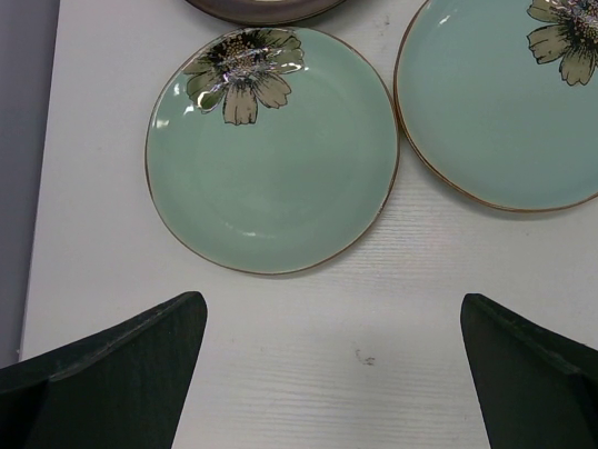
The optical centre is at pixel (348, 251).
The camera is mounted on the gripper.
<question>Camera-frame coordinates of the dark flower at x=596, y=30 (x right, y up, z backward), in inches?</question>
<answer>(7.6, 6.8, -13.1)</answer>
